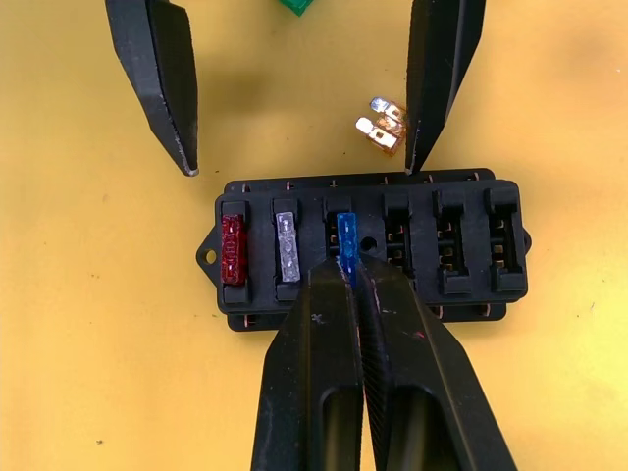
Question: Which would be the incorrect pick if the instruction was 'take the one on the left in this view', the blue fuse @ (x=345, y=236) or the red fuse @ (x=233, y=250)?
Answer: The blue fuse.

Question: After a horizontal flip of the picture, which one should I tell a viewer is the leftmost, the blue fuse @ (x=345, y=236) or the red fuse @ (x=233, y=250)?
Answer: The blue fuse.

